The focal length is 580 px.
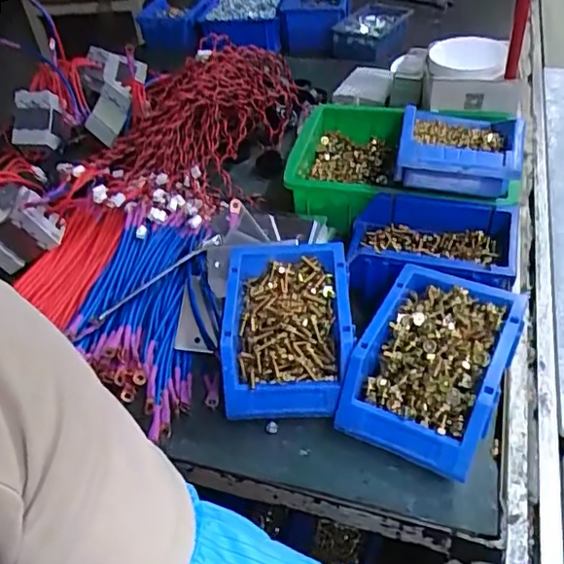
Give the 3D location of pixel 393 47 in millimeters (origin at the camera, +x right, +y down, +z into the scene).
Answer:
(173, -365, 895)

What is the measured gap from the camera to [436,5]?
3.479ft

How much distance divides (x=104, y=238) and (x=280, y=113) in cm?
29.9

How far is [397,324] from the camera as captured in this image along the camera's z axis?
0.47m

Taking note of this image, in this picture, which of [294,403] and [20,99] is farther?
[20,99]

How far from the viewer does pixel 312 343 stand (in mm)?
476

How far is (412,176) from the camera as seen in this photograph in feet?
1.83

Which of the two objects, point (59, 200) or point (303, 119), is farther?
point (303, 119)

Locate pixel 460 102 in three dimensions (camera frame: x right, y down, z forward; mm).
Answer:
(218, -219, 703)

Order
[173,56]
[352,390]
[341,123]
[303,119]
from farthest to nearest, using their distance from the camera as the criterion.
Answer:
[173,56]
[303,119]
[341,123]
[352,390]

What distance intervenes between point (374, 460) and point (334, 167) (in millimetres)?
368

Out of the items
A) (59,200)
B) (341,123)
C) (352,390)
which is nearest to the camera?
(352,390)

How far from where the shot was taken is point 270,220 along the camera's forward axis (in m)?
0.61

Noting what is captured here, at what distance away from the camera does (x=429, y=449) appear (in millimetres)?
427

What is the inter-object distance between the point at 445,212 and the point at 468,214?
0.02m

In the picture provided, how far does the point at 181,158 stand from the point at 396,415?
0.41 metres

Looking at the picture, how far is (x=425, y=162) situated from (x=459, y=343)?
0.18 meters

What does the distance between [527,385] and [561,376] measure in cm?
3.6

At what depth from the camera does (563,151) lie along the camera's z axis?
76.3 cm

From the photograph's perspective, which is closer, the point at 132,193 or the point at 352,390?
the point at 352,390

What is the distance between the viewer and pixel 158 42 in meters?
0.97

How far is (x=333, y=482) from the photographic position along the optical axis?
1.478 feet

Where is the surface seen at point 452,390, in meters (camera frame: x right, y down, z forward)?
(0.128, 0.081, 0.432)
